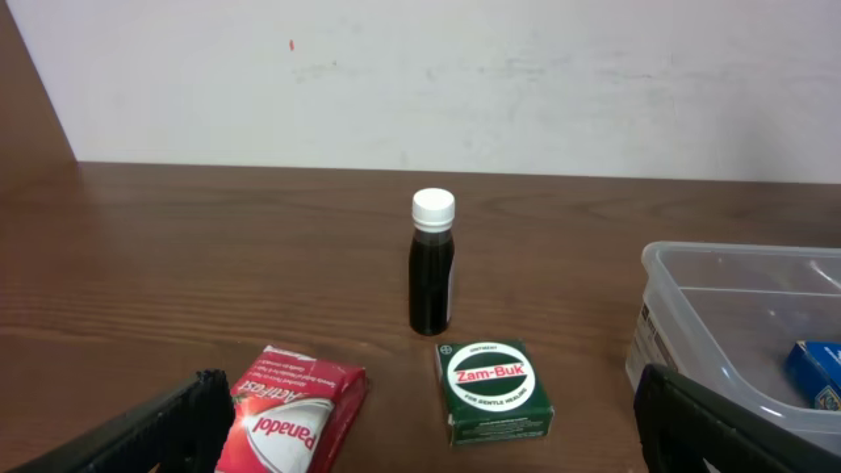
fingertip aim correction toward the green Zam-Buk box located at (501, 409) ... 48 millimeters right, 134 millimeters down
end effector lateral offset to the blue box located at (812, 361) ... 257 millimeters right
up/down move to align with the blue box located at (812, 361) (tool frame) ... 124 millimeters down
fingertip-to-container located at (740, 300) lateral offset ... 214 millimeters right
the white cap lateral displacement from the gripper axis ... 8 millimeters right
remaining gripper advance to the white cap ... 200 millimeters
